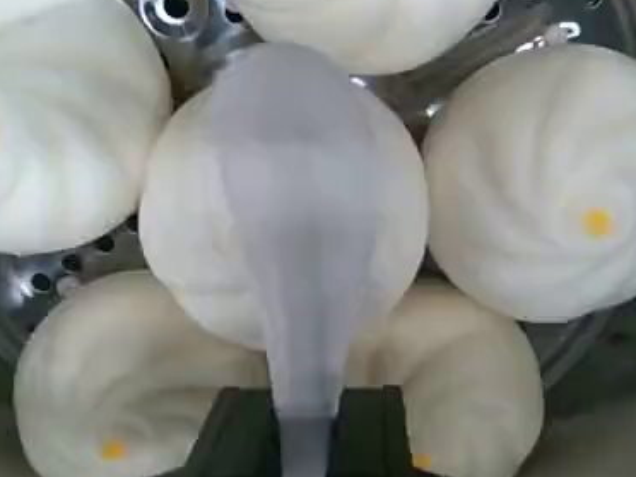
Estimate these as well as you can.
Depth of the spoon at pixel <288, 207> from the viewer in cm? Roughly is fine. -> About 14 cm from the camera.
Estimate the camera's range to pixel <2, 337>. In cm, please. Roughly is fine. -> 23 cm, roughly.
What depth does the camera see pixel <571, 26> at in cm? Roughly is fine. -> The camera is 19 cm from pixel <571, 26>.
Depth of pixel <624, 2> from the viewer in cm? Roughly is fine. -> It's roughly 18 cm from the lens.
